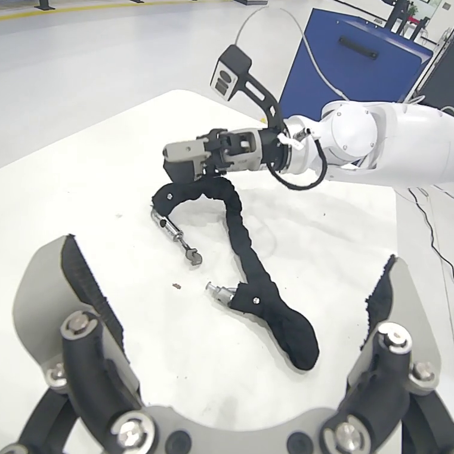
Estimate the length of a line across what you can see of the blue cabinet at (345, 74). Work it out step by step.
True size ≈ 41.2 cm
Endpoints: (295, 57), (405, 96)
Size in the image = √((405 - 295)² + (96 - 57)²) = 117 px
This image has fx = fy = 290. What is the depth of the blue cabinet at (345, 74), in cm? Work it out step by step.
Depth = focal length · true size / size in the image = 290 · 41.2 / 117 = 102.1 cm
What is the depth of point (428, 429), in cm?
7.1
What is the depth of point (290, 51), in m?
3.59
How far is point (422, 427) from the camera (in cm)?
7.3
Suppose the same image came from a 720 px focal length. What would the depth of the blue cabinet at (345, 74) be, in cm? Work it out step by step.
Depth = focal length · true size / size in the image = 720 · 41.2 / 117 = 253.5 cm
